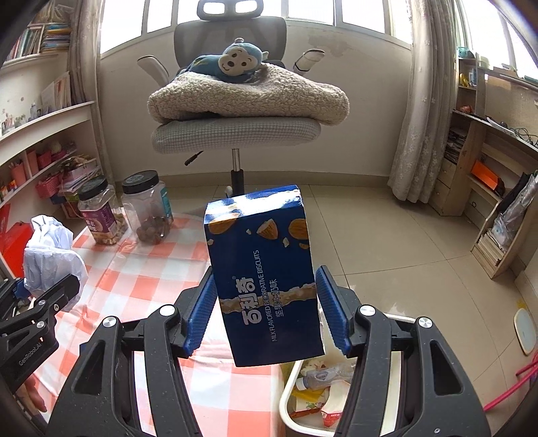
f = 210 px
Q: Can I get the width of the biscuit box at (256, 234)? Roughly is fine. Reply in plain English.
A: A gripper closing on the biscuit box at (256, 234) needs an opening of about 5 centimeters.
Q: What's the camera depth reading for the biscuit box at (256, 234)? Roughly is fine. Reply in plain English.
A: The camera sees the biscuit box at (256, 234) at a depth of 11 centimeters.
